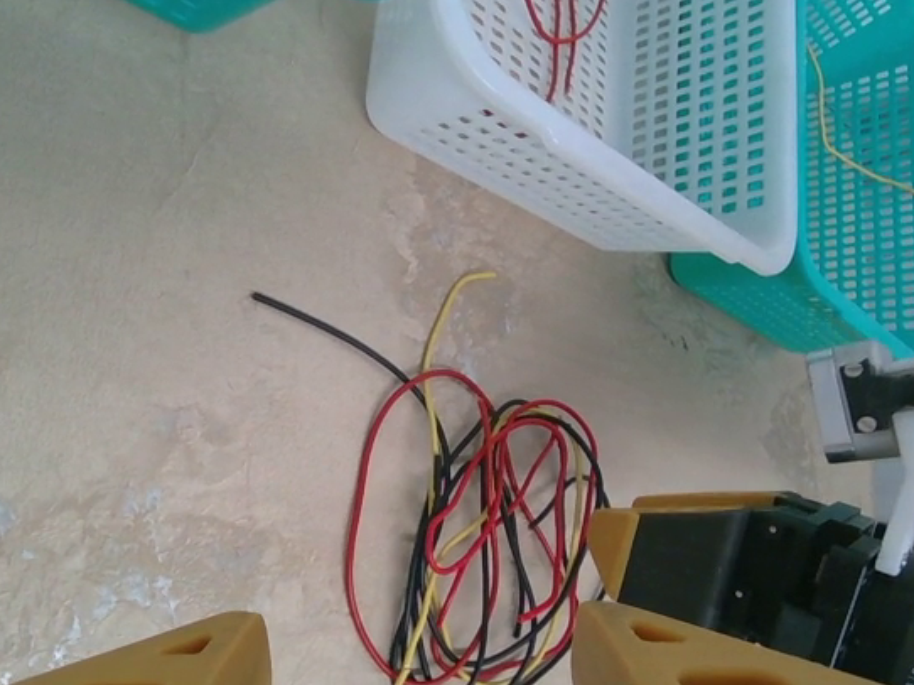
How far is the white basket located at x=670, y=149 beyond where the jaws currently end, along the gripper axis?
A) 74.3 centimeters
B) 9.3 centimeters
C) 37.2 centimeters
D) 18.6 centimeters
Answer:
C) 37.2 centimeters
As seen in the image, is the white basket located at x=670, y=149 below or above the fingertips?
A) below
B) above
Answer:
B) above
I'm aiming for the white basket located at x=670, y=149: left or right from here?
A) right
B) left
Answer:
A) right
